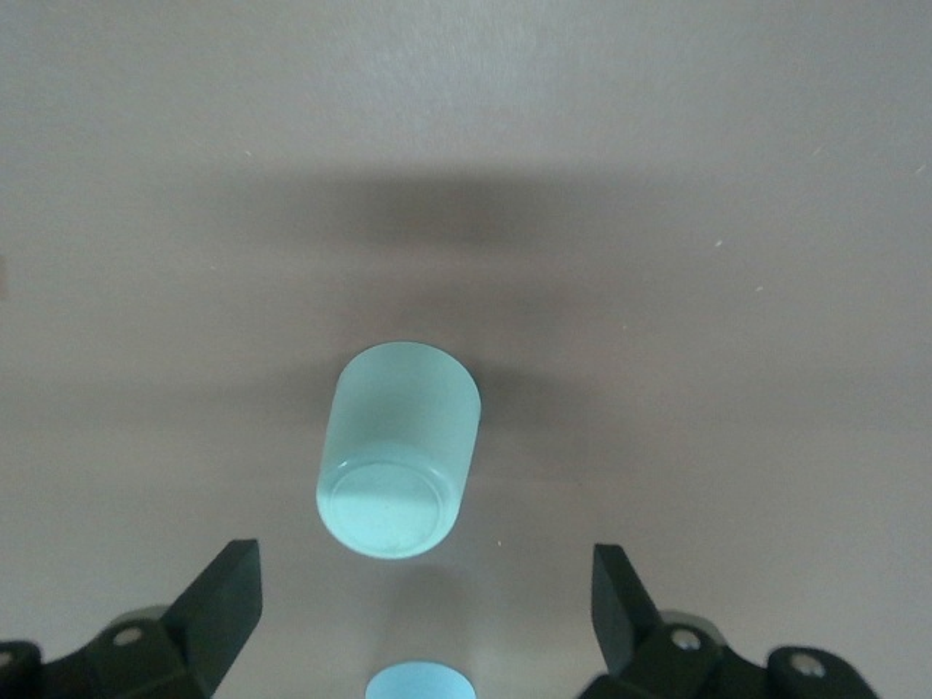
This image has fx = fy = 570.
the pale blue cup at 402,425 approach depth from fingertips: 6.1 cm
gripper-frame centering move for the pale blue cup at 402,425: 1.5 cm to the left; 2.4 cm up
